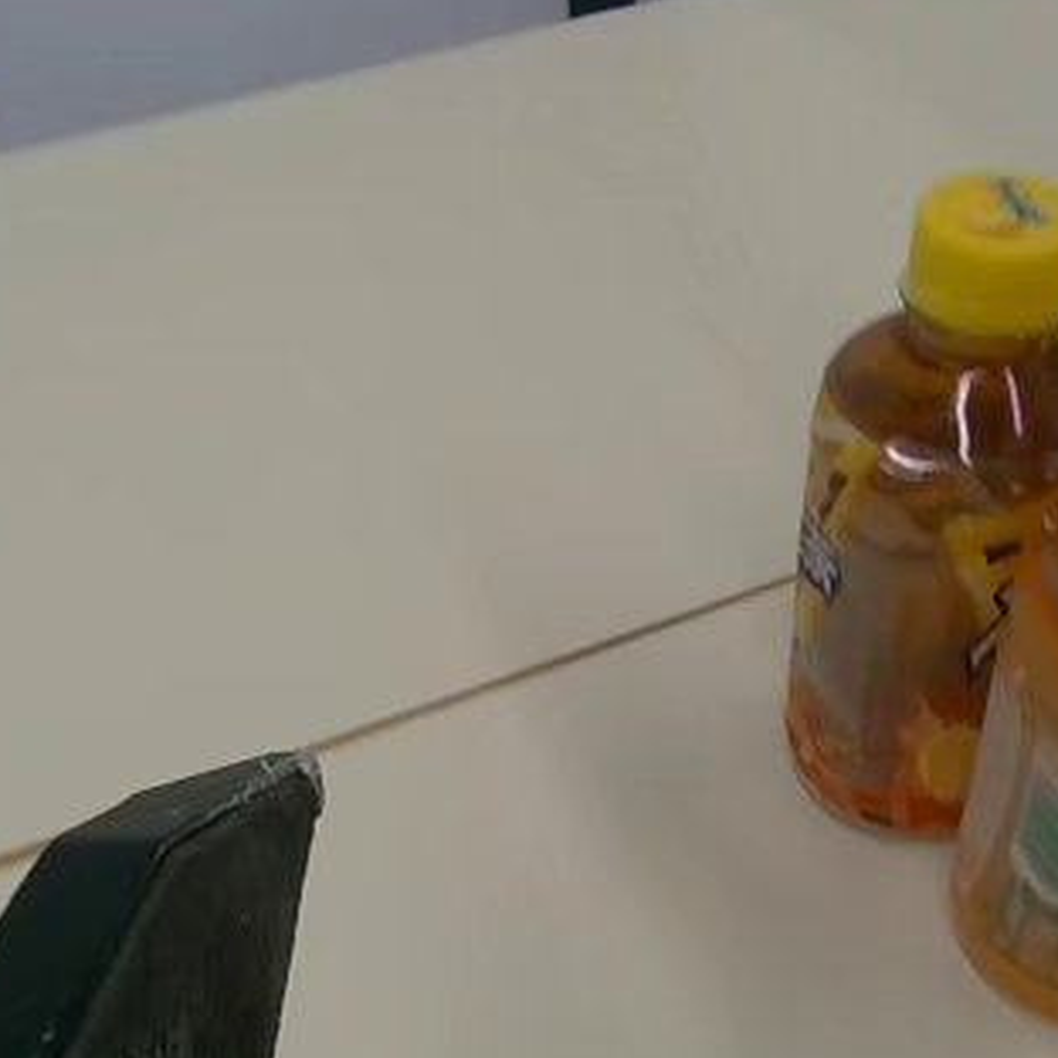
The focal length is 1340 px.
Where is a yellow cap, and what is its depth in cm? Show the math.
Location: (995, 249)
Endpoints: (980, 333), (1009, 173)
Size in the image = sqrt((1009 - 980)^2 + (333 - 173)^2) = 163 px
Actual size: about 2.9 cm
Depth = focal length * actual size / size in the image = 1340 * 2.9 / 163 = 23.8 cm
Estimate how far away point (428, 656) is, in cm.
38.1
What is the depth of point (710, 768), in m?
0.347
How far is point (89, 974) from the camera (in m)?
0.064
